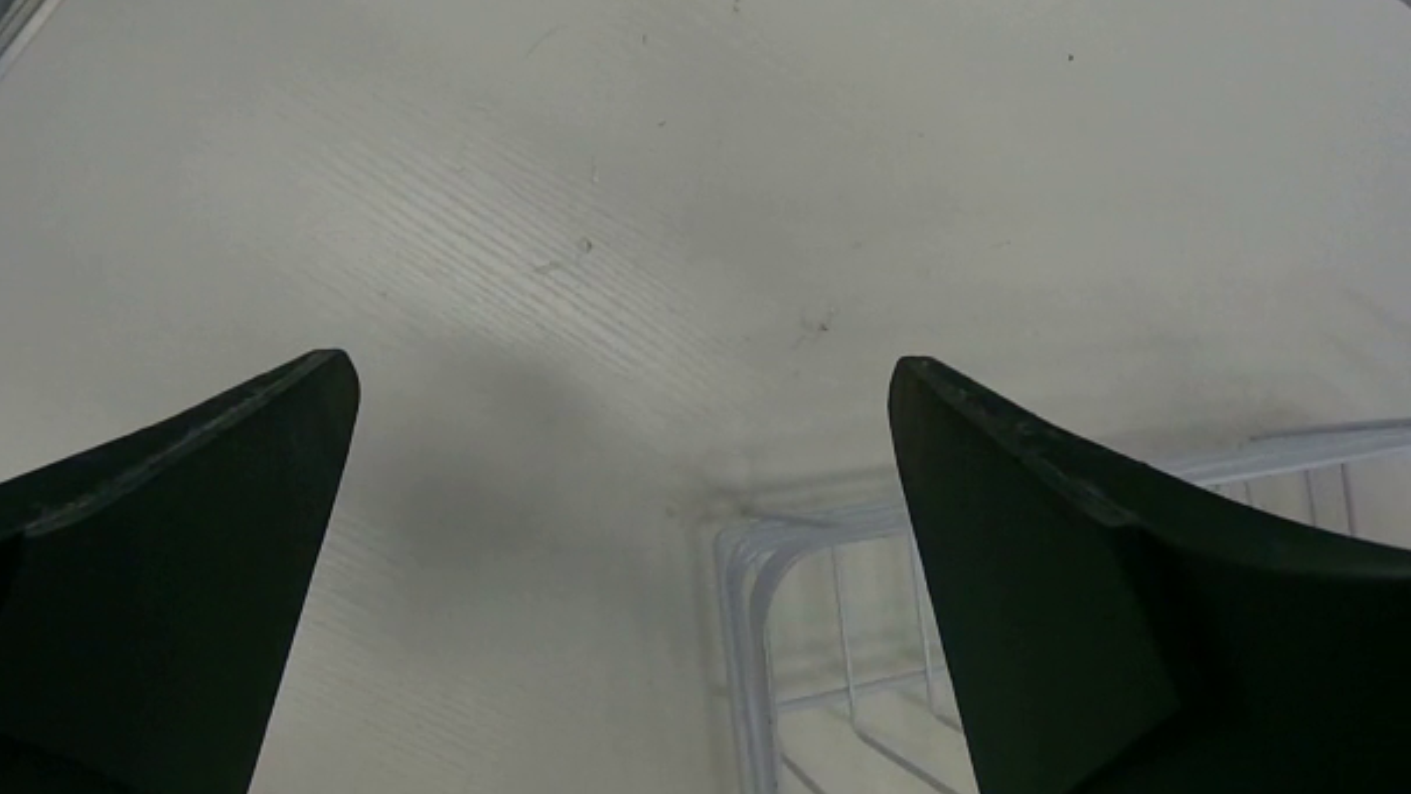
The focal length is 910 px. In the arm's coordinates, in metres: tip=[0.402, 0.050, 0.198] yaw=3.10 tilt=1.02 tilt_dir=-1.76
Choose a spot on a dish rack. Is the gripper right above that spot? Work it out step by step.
Dish rack: pixel (839, 681)
Spot straight below the gripper: (517, 371)
Gap right in the image: about 0.122 m
Gap up in the image: about -0.113 m
Image right, in the arm's axes = (cos(yaw), sin(yaw)) = (cos(3.10), sin(3.10)) = (-0.999, 0.042)
Image up, in the arm's axes = (-sin(yaw), cos(yaw)) = (-0.042, -0.999)
Move = gap right * image right + gap up * image up = 0.122 * (-0.999, 0.042) + (-0.113) * (-0.042, -0.999) = (-0.117, 0.118) m
New position = tip + move = (0.402, 0.050) + (-0.117, 0.118) = (0.285, 0.168) m
Length of the move = sqrt((-0.117)^2 + 0.118^2) = 0.166 m
Lined up (within 0.02 m)? 0.166 >= 0.02, so no
